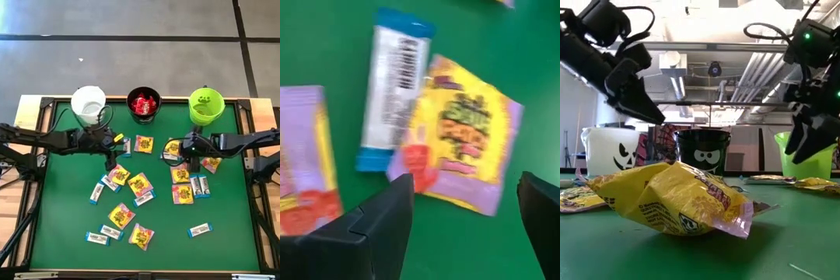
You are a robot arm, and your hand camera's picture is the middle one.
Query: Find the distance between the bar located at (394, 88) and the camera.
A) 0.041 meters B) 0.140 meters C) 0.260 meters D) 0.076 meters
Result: B
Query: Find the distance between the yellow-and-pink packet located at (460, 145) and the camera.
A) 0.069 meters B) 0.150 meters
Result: B
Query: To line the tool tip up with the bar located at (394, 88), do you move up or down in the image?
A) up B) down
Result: A
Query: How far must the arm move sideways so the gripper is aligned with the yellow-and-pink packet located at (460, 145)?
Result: Left: 0.001 meters
